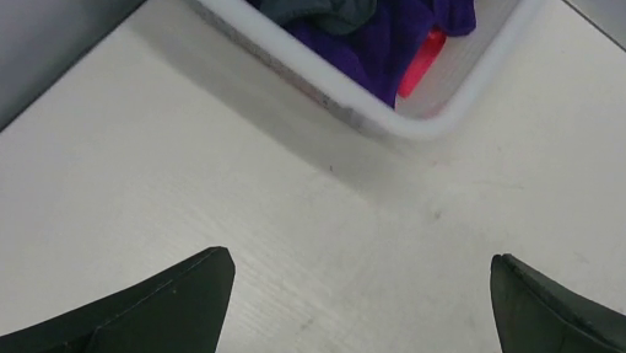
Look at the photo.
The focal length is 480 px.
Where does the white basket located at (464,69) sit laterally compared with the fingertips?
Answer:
right: 2.6 in
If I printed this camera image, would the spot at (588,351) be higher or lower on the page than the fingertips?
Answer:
lower
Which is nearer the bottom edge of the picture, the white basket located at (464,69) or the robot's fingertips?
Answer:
the robot's fingertips
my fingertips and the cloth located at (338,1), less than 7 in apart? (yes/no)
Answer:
no
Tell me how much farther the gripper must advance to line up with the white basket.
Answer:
~8.4 in
